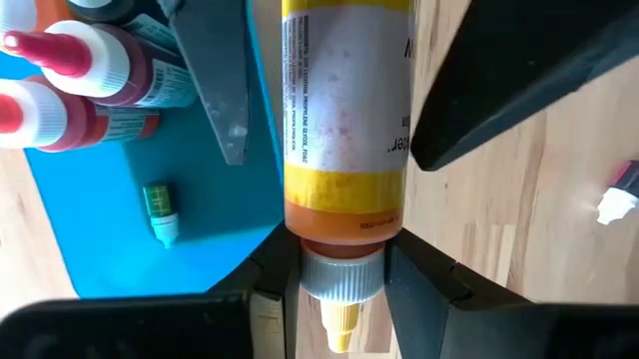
What distance is the tiny green vial near <160, 212> from the camera at?
I'd estimate 0.220 m.
Tell me the distance from the camera to the orange food coloring bottle near <342, 120>.
Somewhere near 0.076 m.
Farther one, the surface at <544, 204> or the surface at <50, 115>?
The surface at <544, 204> is further.
Of the surface at <242, 111> and the surface at <496, 311>, which one is farther from the camera?
The surface at <242, 111> lies farther out.
Can you tell me whether the surface at <69, 47> or the surface at <435, 256> is closer to the camera?
The surface at <435, 256> is in front.
For this image, determine the depth of the surface at <355, 261>.
0.087 m, roughly.
